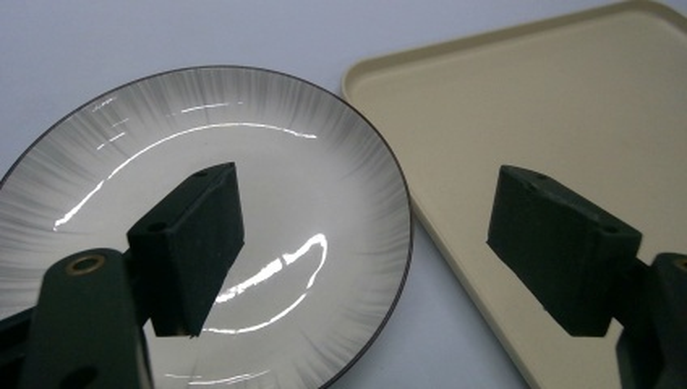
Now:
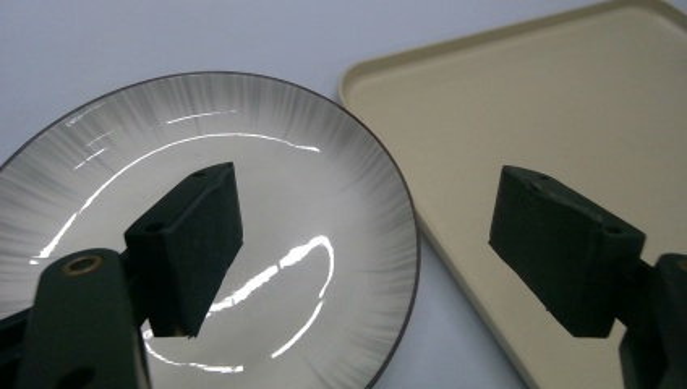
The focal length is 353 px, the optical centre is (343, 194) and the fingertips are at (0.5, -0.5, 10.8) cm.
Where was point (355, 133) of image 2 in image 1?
[356, 125]
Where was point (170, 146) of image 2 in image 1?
[181, 135]
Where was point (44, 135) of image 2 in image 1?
[65, 122]
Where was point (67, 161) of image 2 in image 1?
[86, 144]
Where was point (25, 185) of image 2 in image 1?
[47, 165]
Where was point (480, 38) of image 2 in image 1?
[482, 38]
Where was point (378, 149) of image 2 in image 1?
[376, 140]
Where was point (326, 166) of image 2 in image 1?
[328, 155]
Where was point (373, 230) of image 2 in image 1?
[369, 216]
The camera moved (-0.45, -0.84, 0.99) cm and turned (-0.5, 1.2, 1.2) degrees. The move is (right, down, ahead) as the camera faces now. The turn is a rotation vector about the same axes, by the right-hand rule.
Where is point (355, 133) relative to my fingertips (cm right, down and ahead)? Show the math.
In image 1: (356, 125)
Lens distortion: small, but the parallax is too slight for a reliable depth
Depth ≈ 18.9 cm
Right of the camera = (x - centre x) × depth / focal length = (355 - 343) × 18.9 / 353 = 0.6 cm
Down from the camera = (y - centre y) × depth / focal length = (133 - 194) × 18.9 / 353 = -3.3 cm
Offset = (right, down, depth) - fingertips = (0.6, -3.3, 18.9) - (0.5, -0.5, 10.8) = (0.1, -2.8, 8.1) cm
If I closed now, would that point be between the fingertips? no
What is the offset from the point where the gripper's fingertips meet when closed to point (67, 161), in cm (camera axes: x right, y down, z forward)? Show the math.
In image 1: (86, 144)
Lens distortion: small
With the camera's turn undone = (86, 144) rotated by (0.5, -1.2, -1.2) degrees = (73, 146)
Parallax in y = 146 - 161 = -15 px
Pixels from centre = 146 - 194 = -48 px
Depth = (focal length × move down - pixels from centre × move ahead) / parallax = (353 × (-0.84) - (-48) × 0.99) / (-15) = (-296.52 - (-47.52)) / (-15) = -249 / (-15) = 16.6 cm
Right of the camera = (x - centre x) × depth / focal length = (67 - 343) × 16.6 / 353 = -13.0 cm
Down from the camera = (y - centre y) × depth / focal length = (161 - 194) × 16.6 / 353 = -1.6 cm
Offset = (right, down, depth) - fingertips = (-13.0, -1.6, 16.6) - (0.5, -0.5, 10.8) = (-13.5, -1.1, 5.8) cm
If I closed now, would that point be between the fingertips? no
